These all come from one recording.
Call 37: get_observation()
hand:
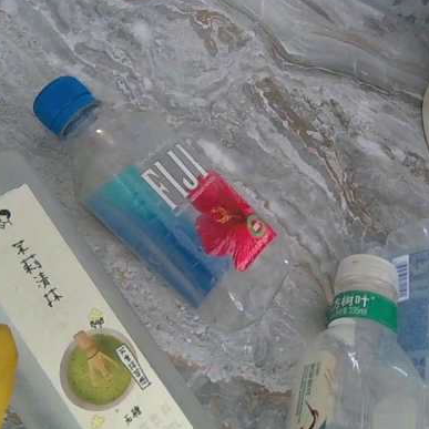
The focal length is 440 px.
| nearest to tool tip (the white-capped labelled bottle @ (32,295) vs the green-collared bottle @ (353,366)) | the white-capped labelled bottle |
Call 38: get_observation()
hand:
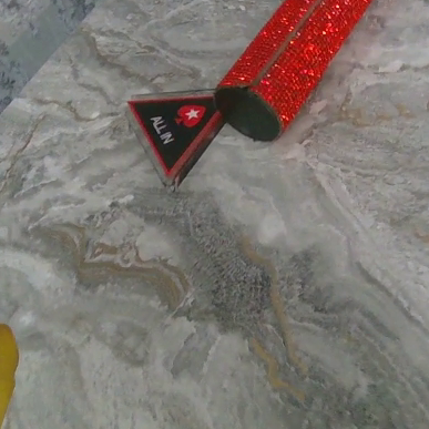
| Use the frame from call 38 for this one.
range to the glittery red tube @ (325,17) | 21.2 cm |
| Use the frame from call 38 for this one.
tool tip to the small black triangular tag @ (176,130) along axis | 14.4 cm |
